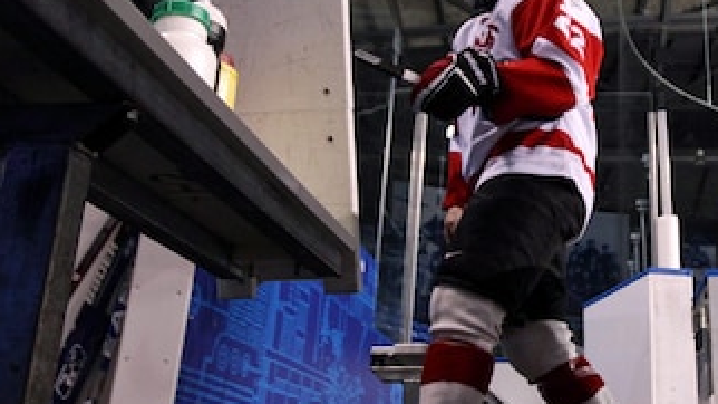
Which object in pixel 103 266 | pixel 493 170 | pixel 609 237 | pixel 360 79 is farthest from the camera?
pixel 609 237

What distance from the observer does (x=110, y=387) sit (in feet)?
7.28

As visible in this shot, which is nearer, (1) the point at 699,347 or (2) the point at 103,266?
(2) the point at 103,266

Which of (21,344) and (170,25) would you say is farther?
(170,25)

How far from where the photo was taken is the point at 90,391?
225 cm

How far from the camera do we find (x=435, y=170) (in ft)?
23.0

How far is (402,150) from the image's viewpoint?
21.0 feet

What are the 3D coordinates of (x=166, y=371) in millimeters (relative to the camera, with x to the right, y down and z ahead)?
(-516, 467, 2200)

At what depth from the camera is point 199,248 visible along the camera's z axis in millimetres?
1074

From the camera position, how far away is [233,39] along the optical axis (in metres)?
1.21

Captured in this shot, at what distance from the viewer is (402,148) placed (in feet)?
20.9

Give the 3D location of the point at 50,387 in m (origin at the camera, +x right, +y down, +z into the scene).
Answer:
(-0.22, 0.13, 0.59)

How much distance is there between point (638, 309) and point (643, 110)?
3194 mm

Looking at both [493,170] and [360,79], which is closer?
[493,170]

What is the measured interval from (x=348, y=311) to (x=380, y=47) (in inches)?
87.5

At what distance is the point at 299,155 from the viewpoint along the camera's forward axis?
1.13 m

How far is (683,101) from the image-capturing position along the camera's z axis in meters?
5.86

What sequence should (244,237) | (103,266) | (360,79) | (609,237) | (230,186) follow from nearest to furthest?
(230,186)
(244,237)
(103,266)
(360,79)
(609,237)

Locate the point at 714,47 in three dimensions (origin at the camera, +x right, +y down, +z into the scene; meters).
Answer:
(2.69, -1.18, 5.43)

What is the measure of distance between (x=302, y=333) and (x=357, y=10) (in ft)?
8.45

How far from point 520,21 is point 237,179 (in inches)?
31.8

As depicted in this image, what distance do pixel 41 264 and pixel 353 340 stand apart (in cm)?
358

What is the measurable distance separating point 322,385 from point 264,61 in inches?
103
